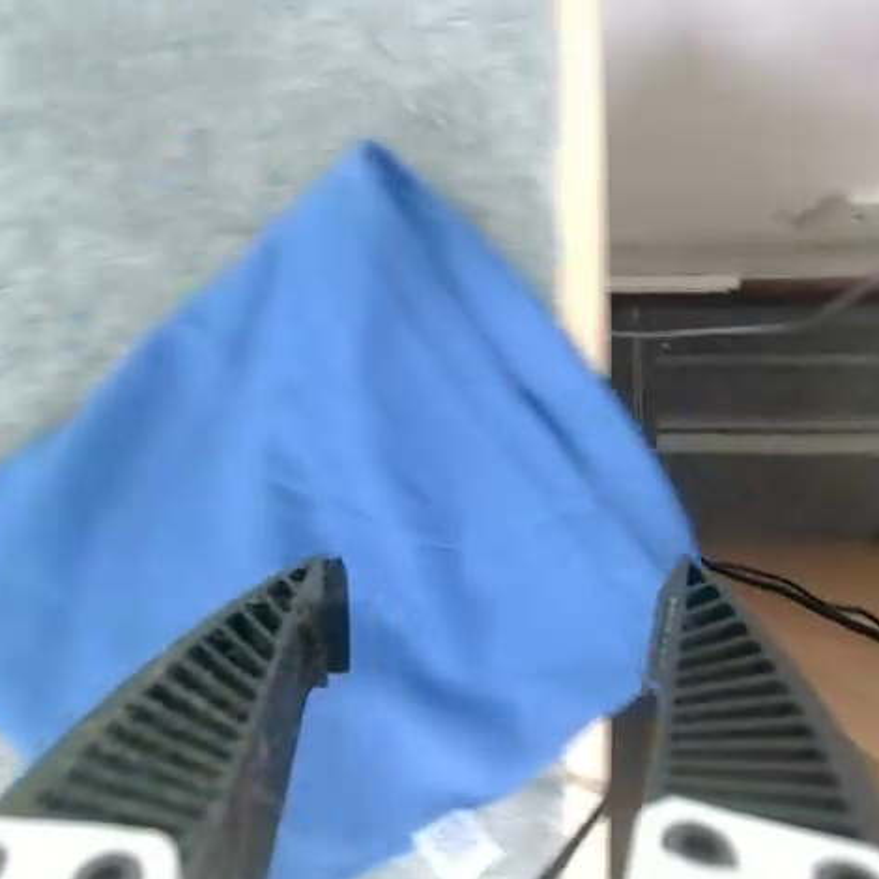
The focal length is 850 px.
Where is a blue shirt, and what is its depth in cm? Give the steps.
Location: (348, 487)
Edges: (133, 352), (504, 796)
Apparent size = sqrt((504 - 133)^2 + (796 - 352)^2) = 579 px
Real size ≈ 16.5 cm
Depth = focal length * real size / apparent size = 850 * 16.5 / 579 = 24.2 cm
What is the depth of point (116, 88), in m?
0.256
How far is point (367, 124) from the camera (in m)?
0.249
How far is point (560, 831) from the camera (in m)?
0.243
